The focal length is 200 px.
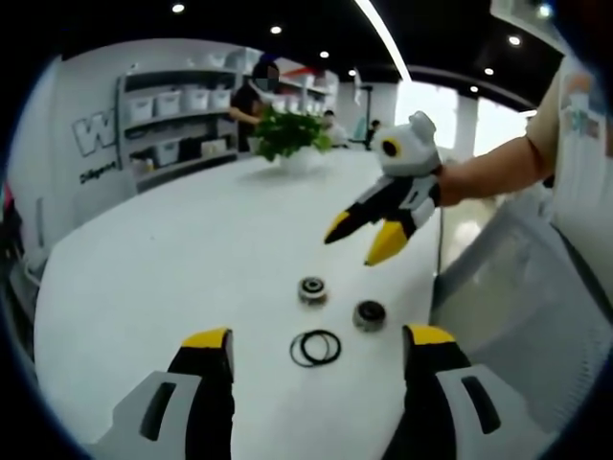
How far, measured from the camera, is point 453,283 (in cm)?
27.1

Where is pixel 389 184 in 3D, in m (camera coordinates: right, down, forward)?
(0.098, -0.065, 0.244)

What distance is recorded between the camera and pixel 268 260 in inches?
13.71

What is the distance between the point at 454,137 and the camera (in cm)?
371.0

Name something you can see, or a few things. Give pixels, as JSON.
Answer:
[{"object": "rings", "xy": [314, 347]}]

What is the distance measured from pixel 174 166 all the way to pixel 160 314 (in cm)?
203.2

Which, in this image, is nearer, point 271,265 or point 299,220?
point 271,265

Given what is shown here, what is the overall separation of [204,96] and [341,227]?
2313 millimetres

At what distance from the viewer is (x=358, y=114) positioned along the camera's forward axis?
446.6cm

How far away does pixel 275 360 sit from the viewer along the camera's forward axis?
19.0 cm

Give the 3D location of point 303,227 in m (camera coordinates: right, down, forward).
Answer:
(-0.023, -0.016, 0.452)

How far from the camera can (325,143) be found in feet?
2.565

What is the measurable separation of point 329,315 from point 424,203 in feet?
0.582

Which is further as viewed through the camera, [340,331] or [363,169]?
[363,169]

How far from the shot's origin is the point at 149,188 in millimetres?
1791

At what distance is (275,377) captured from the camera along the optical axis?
0.173 metres

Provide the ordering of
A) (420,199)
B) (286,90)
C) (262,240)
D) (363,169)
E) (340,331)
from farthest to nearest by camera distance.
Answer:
(286,90)
(363,169)
(262,240)
(340,331)
(420,199)

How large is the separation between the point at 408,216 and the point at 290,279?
199 mm
